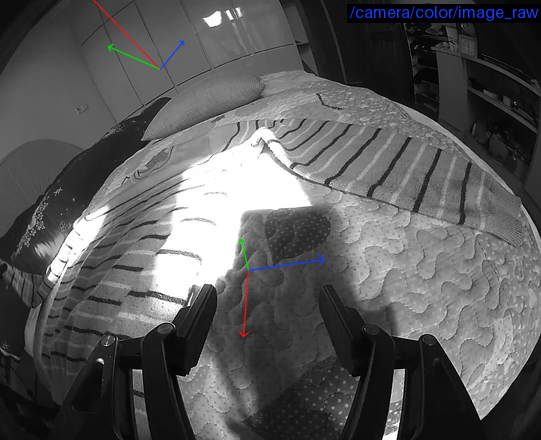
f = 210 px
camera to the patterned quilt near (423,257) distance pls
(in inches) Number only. 4.5
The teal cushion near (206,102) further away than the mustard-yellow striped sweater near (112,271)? yes
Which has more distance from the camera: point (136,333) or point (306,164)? point (306,164)
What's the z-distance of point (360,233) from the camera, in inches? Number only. 5.7
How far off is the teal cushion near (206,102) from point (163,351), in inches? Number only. 25.3
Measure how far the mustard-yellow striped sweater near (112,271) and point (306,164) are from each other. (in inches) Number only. 9.7
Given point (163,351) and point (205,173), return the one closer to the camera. point (163,351)
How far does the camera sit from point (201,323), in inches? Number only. 3.4
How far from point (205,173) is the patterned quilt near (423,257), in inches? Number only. 11.0
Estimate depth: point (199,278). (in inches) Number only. 6.6
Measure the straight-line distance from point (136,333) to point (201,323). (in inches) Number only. 3.5
